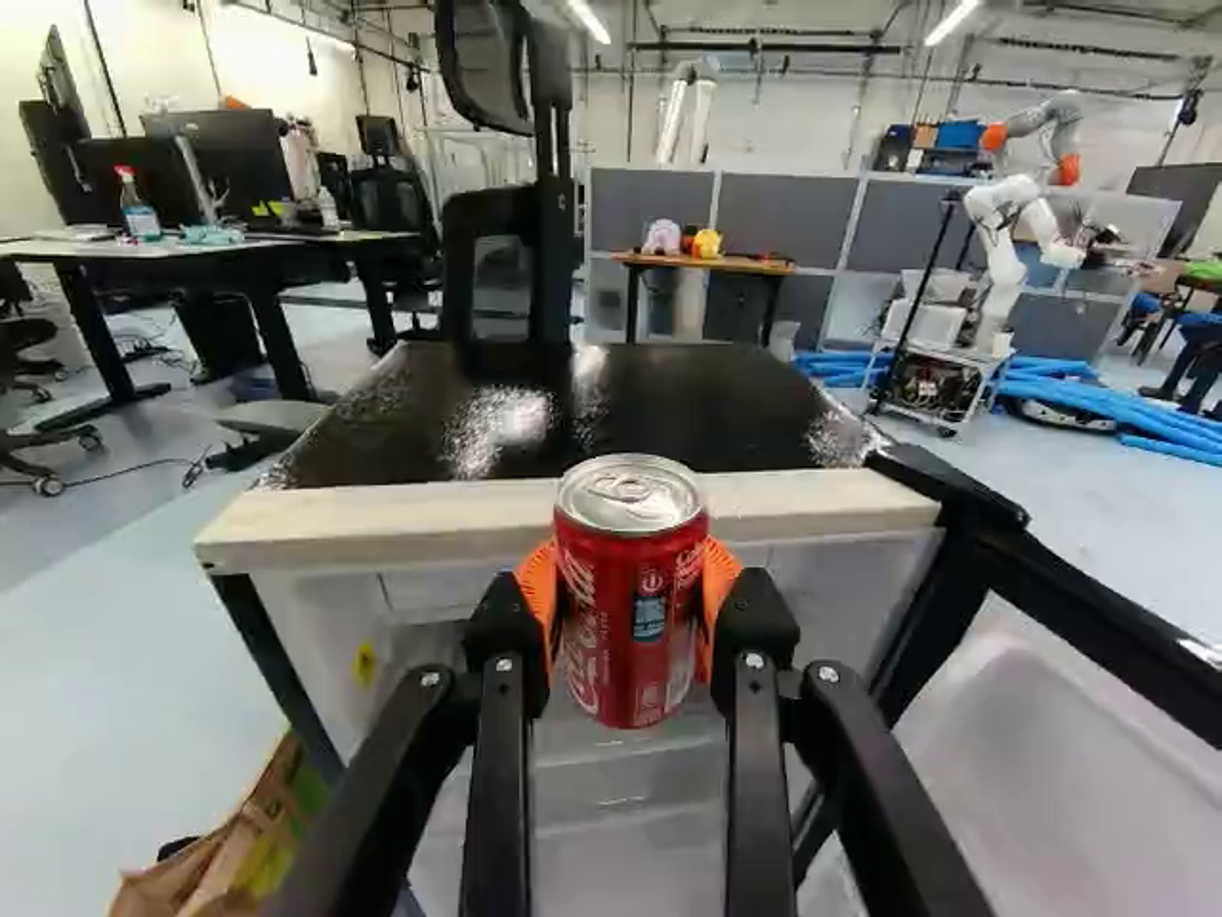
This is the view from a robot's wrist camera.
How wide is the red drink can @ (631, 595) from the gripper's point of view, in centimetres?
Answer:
4.3 cm
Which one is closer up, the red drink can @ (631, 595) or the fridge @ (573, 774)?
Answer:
the red drink can
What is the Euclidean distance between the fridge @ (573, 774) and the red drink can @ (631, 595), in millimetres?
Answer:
502 mm
